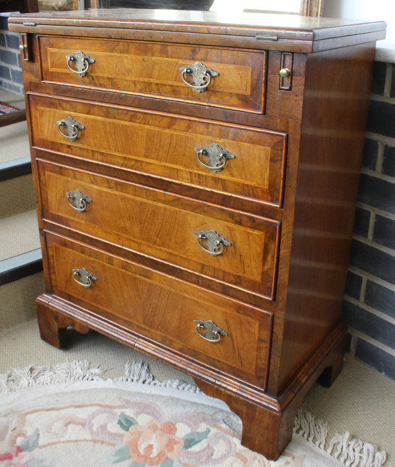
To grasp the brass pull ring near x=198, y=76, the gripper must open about 0.2 feet.
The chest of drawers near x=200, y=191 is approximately 2.2 feet in width.
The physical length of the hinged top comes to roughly 2.3 feet.
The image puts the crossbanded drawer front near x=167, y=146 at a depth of 5.1 feet.
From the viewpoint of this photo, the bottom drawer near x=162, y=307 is 5.6 feet away.
